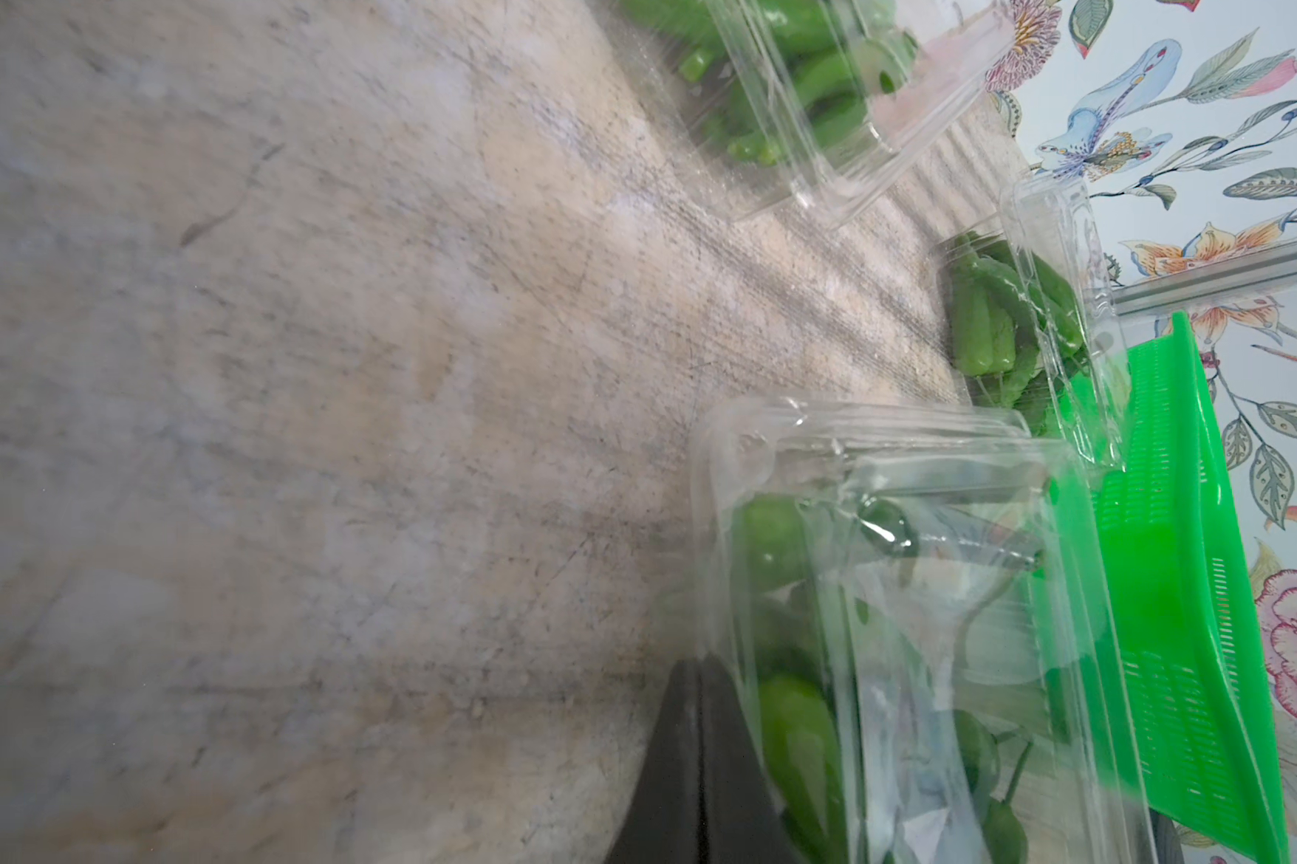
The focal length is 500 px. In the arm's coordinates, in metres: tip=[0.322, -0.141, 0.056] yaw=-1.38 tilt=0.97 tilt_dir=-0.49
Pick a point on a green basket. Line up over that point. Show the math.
Green basket: at (1169, 533)
Where the gripper would land: (580, 650)
Error right in the picture ≈ 0.309 m
Error up in the picture ≈ 0.026 m
Picture right, in the arm's axes = (cos(yaw), sin(yaw)) = (cos(-1.38), sin(-1.38)) = (0.190, -0.982)
Picture up, in the arm's axes = (-sin(yaw), cos(yaw)) = (0.982, 0.190)
Move = error right × picture right + error up × picture up = 0.309 × (0.190, -0.982) + 0.026 × (0.982, 0.190) = (0.084, -0.298) m
New position = tip + move = (0.322, -0.141) + (0.084, -0.298) = (0.406, -0.439) m
Length of the move = √(0.084² + (-0.298)²) = 0.310 m
Lined up before the move (within 0.02 m)? 0.310 ≥ 0.02, so no
